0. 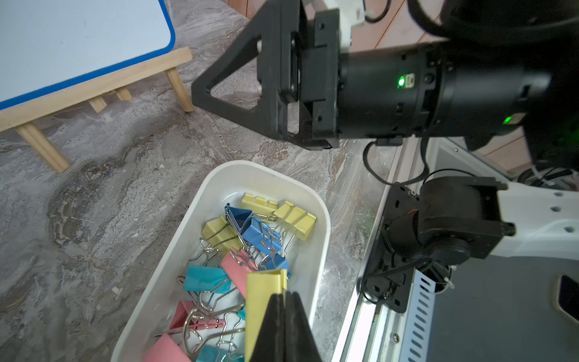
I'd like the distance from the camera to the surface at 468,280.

about 349 mm

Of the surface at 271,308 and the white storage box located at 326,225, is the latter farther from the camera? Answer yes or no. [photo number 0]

yes

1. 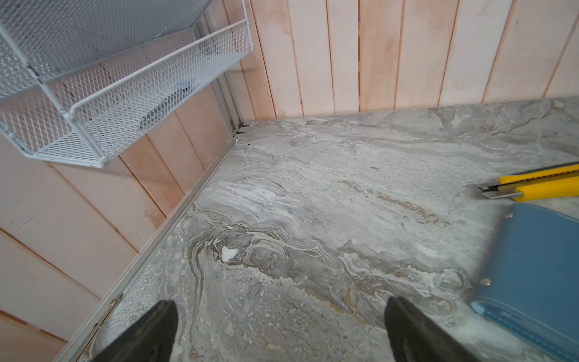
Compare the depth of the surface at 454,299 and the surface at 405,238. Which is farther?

the surface at 405,238

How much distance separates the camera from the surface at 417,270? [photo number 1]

about 197 mm

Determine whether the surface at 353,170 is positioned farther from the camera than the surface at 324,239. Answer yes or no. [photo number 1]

yes

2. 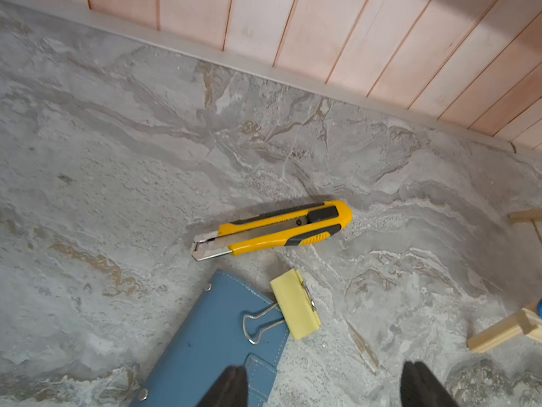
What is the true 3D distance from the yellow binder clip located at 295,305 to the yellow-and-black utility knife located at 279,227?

about 66 mm

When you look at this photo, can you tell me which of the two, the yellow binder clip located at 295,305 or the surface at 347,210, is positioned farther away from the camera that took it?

the surface at 347,210

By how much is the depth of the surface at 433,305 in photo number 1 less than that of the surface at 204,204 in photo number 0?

67 mm

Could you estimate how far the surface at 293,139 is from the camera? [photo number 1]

about 400 mm

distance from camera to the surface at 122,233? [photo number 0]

about 254 mm

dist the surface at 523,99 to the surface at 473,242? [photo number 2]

about 256 mm

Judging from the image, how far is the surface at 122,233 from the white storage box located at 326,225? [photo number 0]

about 255 mm

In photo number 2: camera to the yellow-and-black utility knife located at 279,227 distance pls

about 279 mm

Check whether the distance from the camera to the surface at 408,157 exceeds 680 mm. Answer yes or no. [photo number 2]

no

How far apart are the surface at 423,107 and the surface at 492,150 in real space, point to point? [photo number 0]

about 537 mm

